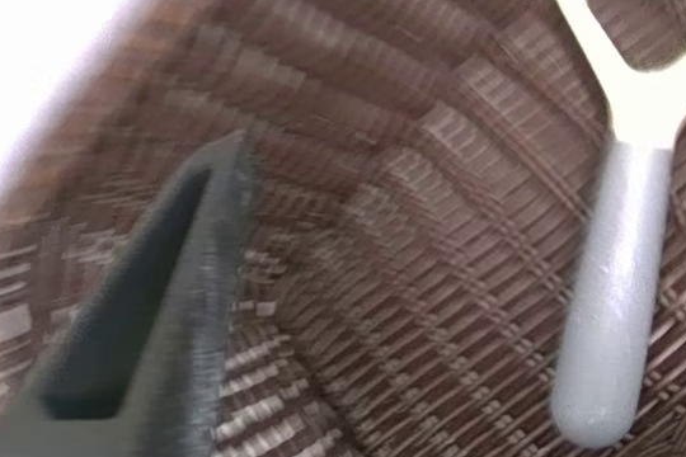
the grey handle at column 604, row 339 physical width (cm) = 2.2
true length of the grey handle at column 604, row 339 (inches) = 3.3
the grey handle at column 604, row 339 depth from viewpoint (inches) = 8.8
